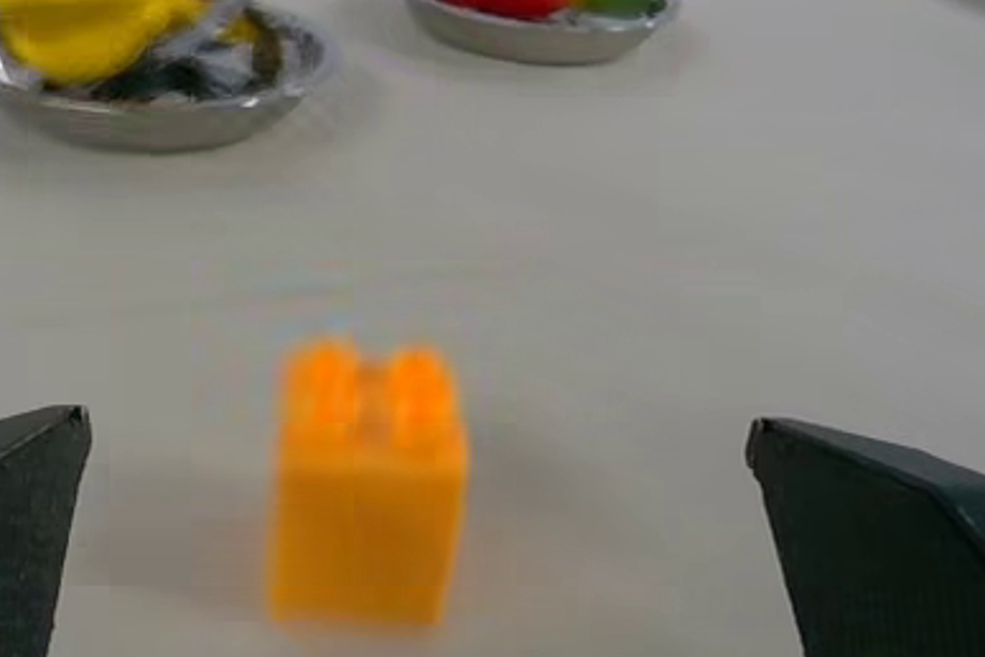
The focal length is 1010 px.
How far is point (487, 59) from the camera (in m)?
0.499
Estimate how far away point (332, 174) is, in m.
0.371
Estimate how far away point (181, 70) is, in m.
0.388
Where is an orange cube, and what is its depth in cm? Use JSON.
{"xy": [367, 487], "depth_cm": 18.0}
